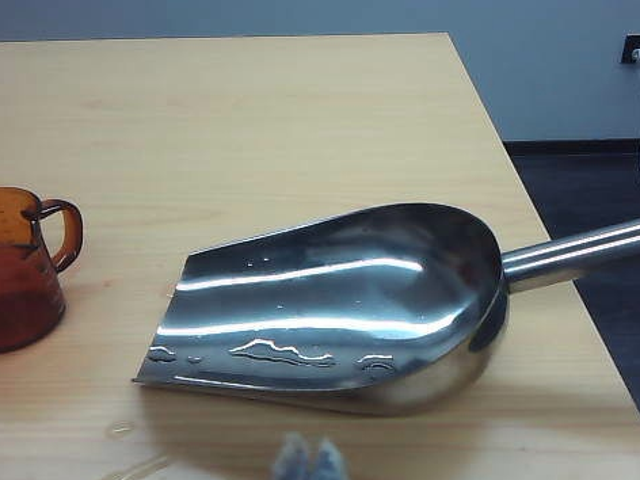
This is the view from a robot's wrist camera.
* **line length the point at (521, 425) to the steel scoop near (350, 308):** 9.3 centimeters
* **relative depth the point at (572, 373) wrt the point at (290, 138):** -21.1 centimeters
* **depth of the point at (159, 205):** 41.4 centimeters
